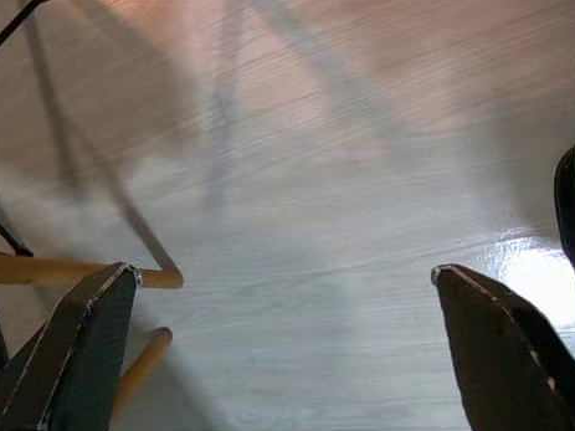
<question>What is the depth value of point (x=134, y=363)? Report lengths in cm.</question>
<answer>Depth: 67.7 cm.</answer>
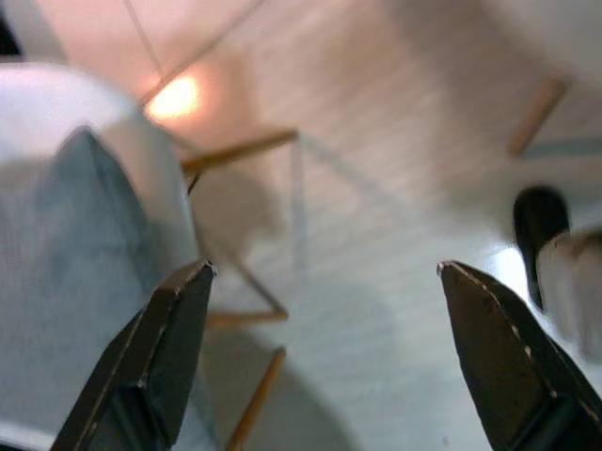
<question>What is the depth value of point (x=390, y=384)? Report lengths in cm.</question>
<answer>Depth: 73.7 cm.</answer>
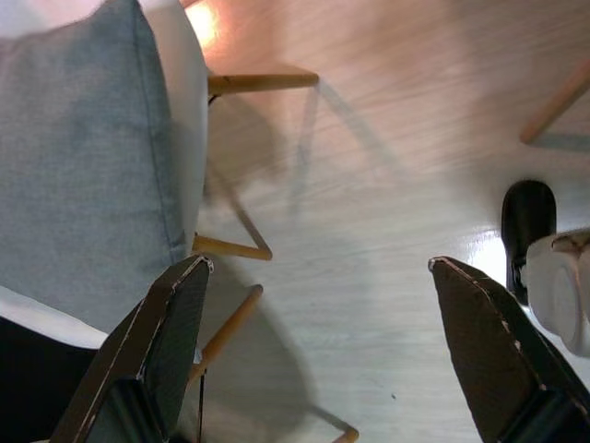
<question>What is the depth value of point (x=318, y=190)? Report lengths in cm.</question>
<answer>Depth: 74.4 cm.</answer>
